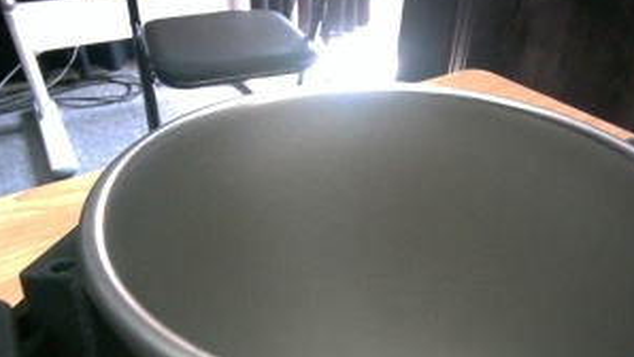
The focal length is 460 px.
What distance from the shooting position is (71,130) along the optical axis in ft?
5.274

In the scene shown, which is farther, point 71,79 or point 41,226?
point 71,79

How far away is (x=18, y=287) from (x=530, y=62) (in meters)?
1.477

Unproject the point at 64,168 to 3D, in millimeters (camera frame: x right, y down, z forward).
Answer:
(-749, -28, 1387)

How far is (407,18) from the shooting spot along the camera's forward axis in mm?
1429

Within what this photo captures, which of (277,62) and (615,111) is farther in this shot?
(615,111)

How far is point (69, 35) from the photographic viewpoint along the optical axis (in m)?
1.532

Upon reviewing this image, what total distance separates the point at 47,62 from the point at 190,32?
1.056m

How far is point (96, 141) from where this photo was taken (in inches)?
61.54

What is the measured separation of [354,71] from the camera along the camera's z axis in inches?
84.39

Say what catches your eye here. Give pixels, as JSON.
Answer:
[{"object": "cup", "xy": [409, 253]}]

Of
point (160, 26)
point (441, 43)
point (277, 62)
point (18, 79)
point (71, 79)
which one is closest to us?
point (277, 62)

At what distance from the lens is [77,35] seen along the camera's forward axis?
1.543m

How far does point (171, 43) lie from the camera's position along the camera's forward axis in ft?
3.467

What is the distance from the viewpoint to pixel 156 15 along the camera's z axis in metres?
1.593

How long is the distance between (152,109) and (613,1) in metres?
1.163

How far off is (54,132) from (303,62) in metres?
0.972

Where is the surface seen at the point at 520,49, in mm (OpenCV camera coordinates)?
(634, -401, 1430)
